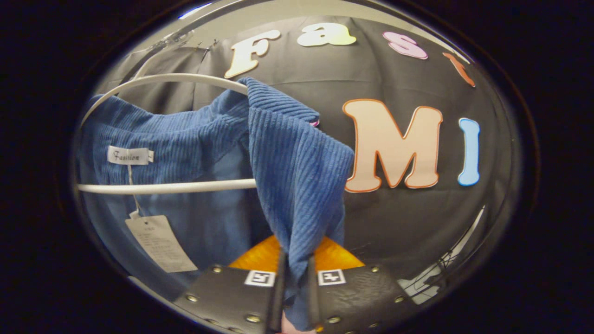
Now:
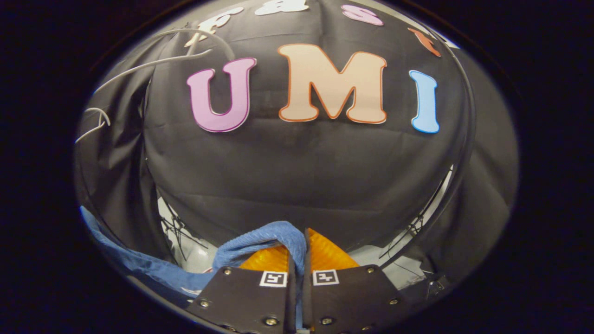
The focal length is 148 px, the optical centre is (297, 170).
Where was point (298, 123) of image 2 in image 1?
[360, 193]
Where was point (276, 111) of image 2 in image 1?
[340, 181]
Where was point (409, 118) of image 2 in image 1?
[456, 175]
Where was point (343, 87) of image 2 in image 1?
[405, 154]
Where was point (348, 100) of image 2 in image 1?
[408, 167]
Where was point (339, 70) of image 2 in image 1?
[403, 134]
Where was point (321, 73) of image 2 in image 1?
[386, 138]
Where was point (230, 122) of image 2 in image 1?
hidden
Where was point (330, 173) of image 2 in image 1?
[383, 234]
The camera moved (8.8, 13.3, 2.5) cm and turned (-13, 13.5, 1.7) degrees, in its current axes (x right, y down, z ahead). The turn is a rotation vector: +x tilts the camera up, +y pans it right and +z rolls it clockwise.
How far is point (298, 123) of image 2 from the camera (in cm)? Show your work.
Match in image 1: (360, 193)
Lens distortion: too large to triangulate
Depth ≈ 42.9 cm
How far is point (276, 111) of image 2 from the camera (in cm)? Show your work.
Match in image 1: (340, 181)
Lens distortion: too large to triangulate
Depth ≈ 41.3 cm
